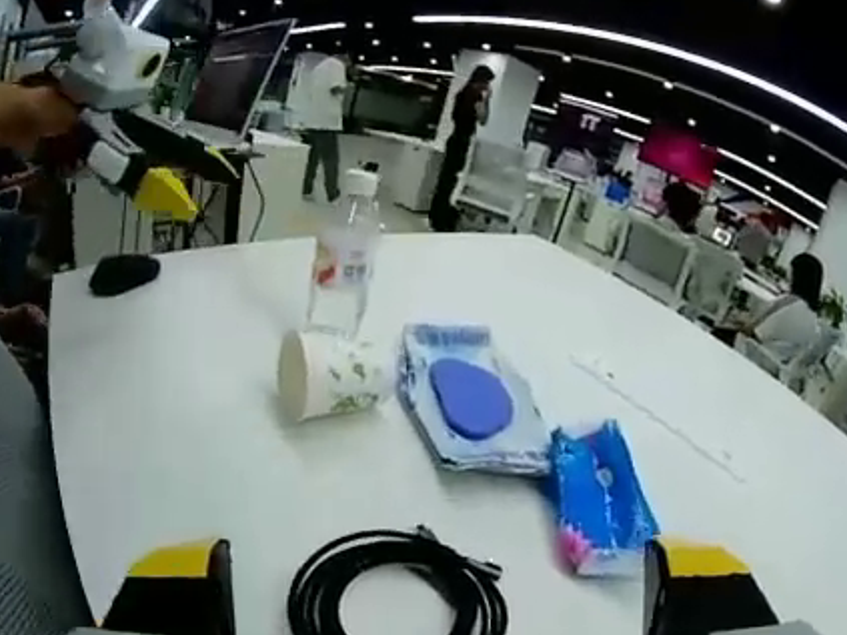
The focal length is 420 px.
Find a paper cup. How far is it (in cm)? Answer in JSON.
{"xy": [329, 371], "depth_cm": 30.5}
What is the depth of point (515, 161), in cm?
284.5
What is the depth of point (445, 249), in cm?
83.8
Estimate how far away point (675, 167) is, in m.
2.550
